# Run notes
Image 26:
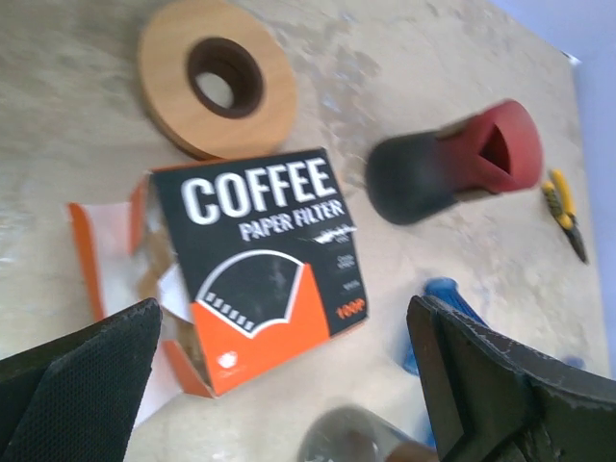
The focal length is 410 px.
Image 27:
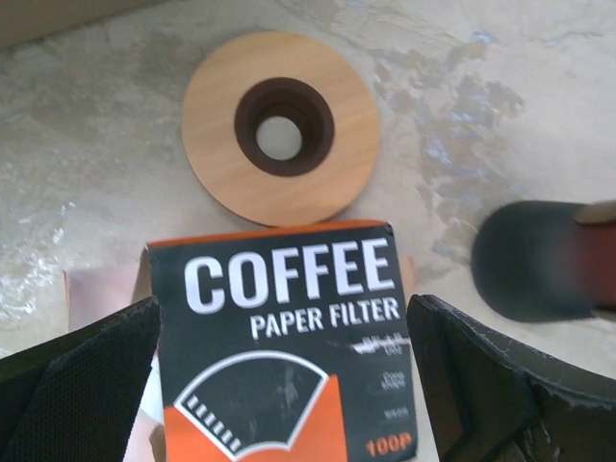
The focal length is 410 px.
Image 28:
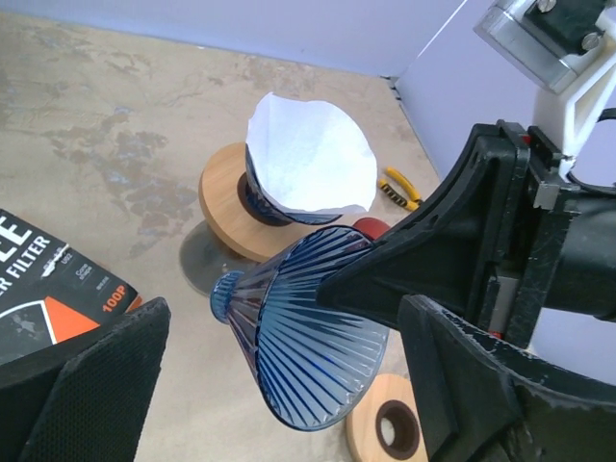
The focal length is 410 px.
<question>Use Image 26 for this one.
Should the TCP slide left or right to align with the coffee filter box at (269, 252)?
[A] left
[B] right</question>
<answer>[A]</answer>
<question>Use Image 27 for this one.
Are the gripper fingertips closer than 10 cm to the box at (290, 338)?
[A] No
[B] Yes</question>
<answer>[B]</answer>
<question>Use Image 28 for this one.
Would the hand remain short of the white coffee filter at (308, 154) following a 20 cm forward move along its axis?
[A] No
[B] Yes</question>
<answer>[A]</answer>
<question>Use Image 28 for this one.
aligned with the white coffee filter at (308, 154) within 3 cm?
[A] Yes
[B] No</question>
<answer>[B]</answer>
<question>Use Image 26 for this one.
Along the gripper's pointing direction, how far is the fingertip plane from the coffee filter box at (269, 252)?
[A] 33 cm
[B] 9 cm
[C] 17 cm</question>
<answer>[B]</answer>
